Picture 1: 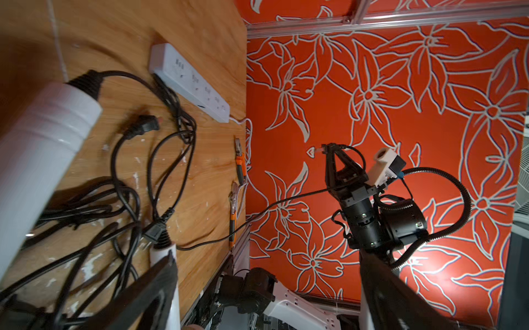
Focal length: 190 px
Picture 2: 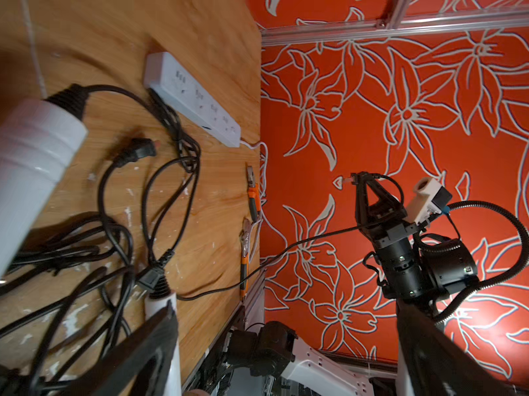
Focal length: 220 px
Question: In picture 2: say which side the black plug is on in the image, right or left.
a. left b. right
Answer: a.

